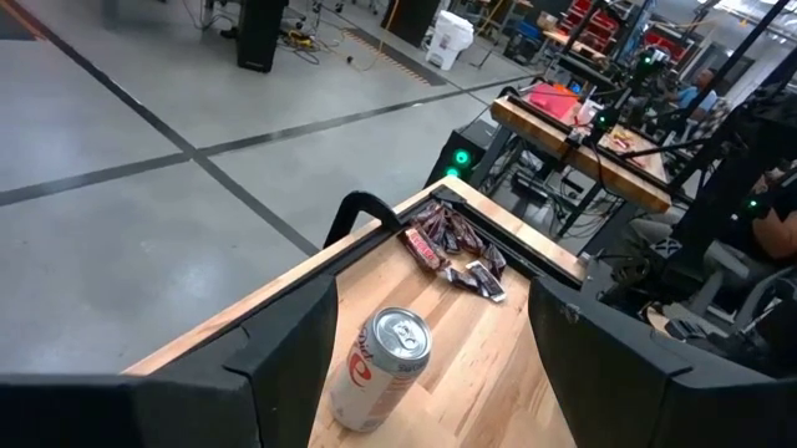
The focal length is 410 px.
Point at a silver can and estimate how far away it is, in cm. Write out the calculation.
Location: (386, 362)
Edge pixels: (349, 353), (410, 386)
Span in the image = sqrt((410 - 349)^2 + (386 - 353)^2) = 69 px
True span: about 6.0 cm
Distance = focal length * true span / span in the image = 410 * 6.0 / 69 = 35.7 cm
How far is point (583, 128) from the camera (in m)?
1.688
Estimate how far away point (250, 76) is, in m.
3.010
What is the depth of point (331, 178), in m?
2.379
